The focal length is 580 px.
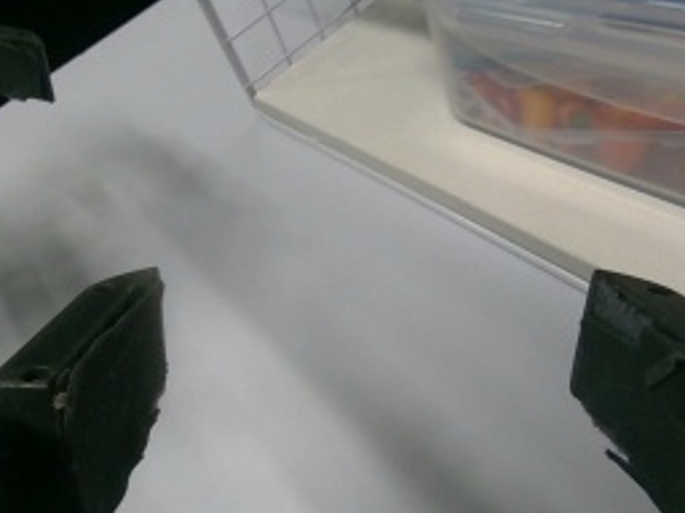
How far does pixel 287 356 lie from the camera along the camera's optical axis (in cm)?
21.0

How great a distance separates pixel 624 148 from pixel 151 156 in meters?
0.244

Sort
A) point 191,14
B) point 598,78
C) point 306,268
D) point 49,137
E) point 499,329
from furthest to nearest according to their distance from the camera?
point 191,14
point 49,137
point 306,268
point 499,329
point 598,78

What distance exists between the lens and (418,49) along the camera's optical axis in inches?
11.33

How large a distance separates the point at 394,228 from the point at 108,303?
166 millimetres

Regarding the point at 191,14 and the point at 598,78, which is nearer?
the point at 598,78

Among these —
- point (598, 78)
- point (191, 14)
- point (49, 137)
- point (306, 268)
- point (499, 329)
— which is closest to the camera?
point (598, 78)

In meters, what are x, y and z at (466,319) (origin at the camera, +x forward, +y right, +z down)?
(0.199, 0.042, 0.021)

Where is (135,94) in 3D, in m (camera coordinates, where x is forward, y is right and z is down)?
(0.385, -0.138, -0.108)

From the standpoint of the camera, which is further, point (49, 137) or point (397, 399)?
point (49, 137)

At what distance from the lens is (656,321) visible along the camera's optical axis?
8.0 cm

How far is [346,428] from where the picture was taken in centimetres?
18.5

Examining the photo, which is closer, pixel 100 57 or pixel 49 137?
pixel 49 137

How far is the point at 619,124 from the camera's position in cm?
17.6

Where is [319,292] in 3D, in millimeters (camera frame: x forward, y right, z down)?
(225, -9, 14)

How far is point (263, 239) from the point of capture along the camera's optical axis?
25.4cm

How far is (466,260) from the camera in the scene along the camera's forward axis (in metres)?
0.215

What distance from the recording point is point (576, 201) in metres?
0.199

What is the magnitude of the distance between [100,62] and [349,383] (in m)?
0.361

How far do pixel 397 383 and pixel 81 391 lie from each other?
0.136 m

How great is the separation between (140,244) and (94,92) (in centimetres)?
18.4

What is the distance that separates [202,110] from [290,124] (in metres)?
0.079

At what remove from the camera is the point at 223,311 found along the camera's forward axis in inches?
9.20
